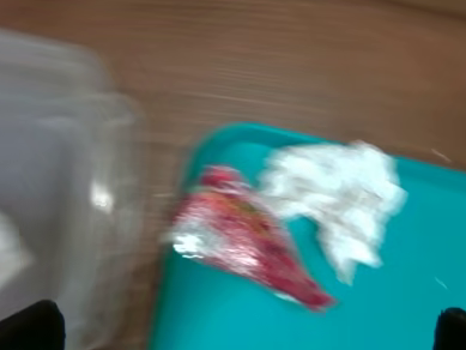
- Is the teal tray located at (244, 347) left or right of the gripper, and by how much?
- Left: 0.4 centimetres.
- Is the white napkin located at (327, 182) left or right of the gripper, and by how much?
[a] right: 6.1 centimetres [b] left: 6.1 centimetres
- a
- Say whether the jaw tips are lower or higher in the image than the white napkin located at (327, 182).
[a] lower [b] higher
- a
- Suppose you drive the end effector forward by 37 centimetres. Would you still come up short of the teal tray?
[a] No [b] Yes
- a
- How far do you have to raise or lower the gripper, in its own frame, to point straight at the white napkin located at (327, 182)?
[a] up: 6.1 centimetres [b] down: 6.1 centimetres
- b
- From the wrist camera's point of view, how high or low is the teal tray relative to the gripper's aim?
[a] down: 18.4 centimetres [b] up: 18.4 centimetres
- a
